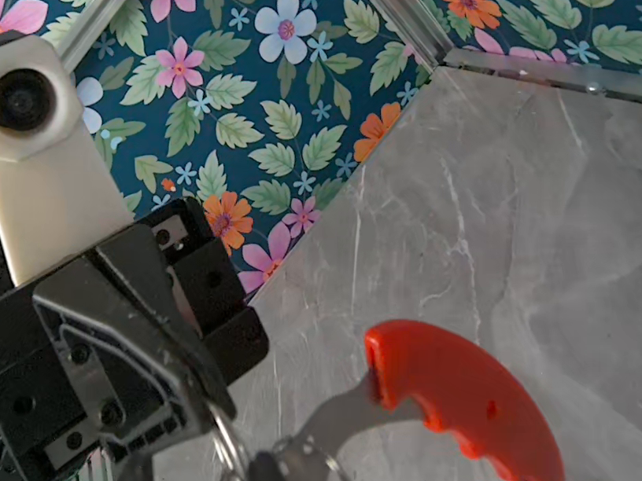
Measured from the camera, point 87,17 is 0.541 metres away.
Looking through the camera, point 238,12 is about 0.665 metres away.
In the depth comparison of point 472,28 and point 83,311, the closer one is point 83,311.
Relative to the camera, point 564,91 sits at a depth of 0.607 metres.
